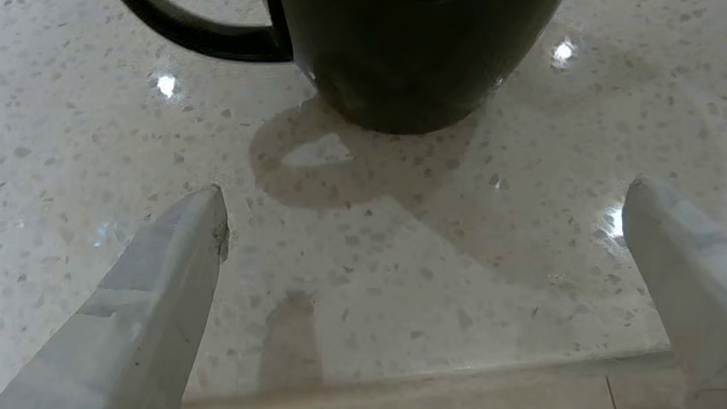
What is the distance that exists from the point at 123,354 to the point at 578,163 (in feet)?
0.444

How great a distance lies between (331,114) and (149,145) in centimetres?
5.8

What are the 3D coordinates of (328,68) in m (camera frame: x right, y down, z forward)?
(-0.009, -0.034, 0.140)

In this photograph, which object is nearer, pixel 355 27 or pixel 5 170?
pixel 355 27

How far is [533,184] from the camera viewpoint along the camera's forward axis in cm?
16.4

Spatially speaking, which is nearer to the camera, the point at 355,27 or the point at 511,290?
the point at 355,27

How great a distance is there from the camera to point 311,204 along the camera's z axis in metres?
0.164

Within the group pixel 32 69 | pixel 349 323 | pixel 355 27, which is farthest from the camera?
pixel 32 69

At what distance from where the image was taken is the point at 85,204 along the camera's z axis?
16.6 cm

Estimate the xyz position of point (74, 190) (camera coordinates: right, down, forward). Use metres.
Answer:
(-0.088, -0.004, 0.168)

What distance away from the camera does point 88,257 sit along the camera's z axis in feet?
0.523

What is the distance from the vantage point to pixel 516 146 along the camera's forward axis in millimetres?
170

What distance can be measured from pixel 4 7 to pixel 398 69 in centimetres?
16.0

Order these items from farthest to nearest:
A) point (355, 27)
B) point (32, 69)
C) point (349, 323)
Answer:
point (32, 69)
point (349, 323)
point (355, 27)

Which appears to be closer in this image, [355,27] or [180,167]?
[355,27]

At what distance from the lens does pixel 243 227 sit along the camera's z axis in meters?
0.161

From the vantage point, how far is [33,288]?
15.6 cm

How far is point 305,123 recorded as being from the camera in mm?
176

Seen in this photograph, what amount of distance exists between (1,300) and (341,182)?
10.2cm

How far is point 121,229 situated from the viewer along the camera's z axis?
162 millimetres

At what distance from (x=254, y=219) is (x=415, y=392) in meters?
0.067

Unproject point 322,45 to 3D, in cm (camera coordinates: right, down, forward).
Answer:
(-1.0, -3.7, 13.2)

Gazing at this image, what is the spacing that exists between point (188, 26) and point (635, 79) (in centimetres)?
14.1
